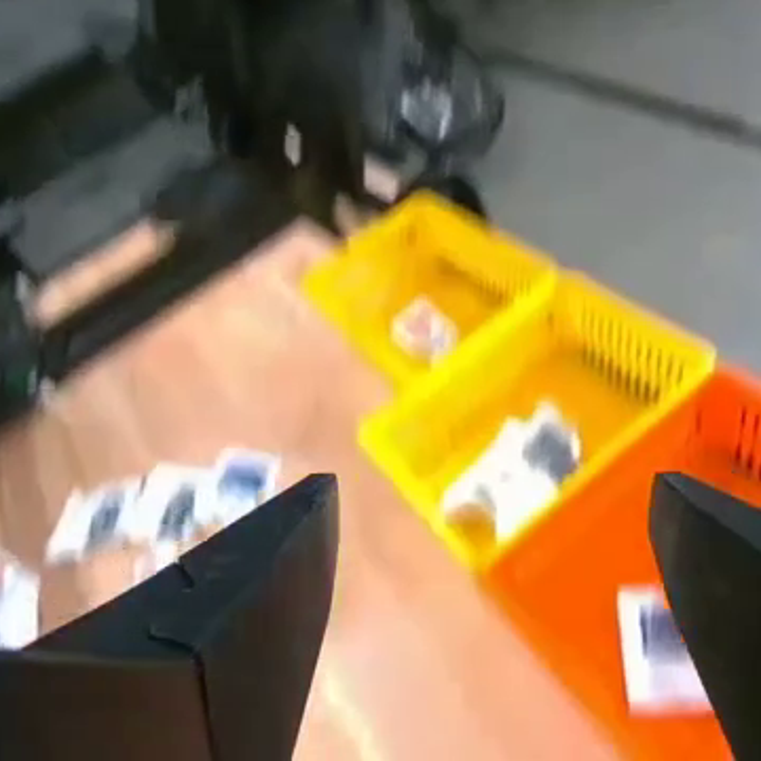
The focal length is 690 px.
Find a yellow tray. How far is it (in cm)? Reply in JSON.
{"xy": [576, 349], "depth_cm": 41.7}
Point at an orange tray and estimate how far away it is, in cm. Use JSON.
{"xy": [745, 436], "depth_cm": 32.6}
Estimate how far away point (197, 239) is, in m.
0.672
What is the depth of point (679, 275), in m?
1.712
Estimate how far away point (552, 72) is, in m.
2.626
